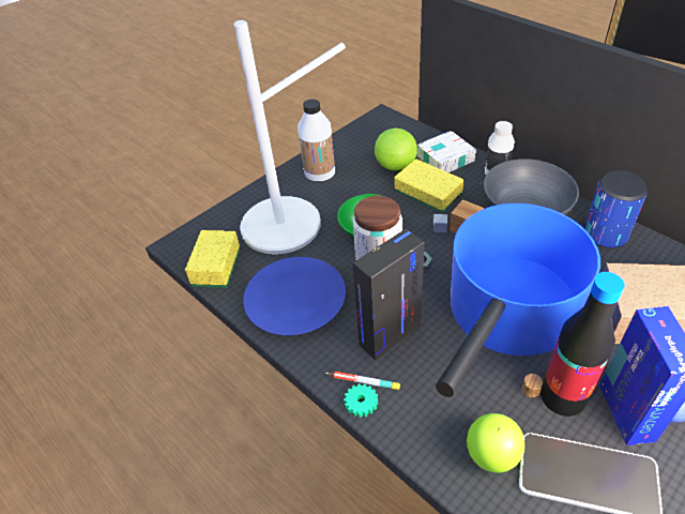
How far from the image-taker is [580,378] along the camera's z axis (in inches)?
26.02

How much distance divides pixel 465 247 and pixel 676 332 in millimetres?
330

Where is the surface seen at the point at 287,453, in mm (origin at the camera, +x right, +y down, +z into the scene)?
(-164, 591, 1722)

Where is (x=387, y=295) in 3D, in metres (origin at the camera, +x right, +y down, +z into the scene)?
(0.059, 0.049, 0.729)

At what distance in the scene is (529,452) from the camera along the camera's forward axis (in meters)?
0.689

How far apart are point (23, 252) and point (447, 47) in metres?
1.995

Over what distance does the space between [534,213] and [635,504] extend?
0.413m

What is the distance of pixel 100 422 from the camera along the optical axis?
1846mm

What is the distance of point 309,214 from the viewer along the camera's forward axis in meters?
1.014

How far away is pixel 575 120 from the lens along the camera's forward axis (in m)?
1.110

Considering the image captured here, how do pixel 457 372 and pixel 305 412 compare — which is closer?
pixel 457 372

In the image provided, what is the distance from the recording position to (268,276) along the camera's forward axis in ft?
3.020

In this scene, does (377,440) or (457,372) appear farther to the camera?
(377,440)

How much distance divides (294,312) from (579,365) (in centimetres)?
41.9

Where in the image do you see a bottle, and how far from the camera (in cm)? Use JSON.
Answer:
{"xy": [500, 146], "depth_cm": 101.6}

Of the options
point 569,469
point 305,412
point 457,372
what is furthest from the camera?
point 305,412

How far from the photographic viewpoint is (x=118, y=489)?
1.688m

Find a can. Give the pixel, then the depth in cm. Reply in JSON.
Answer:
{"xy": [615, 208], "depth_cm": 86.4}

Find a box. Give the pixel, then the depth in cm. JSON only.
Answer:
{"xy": [651, 375], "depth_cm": 61.5}

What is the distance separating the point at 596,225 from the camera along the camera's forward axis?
2.981 feet
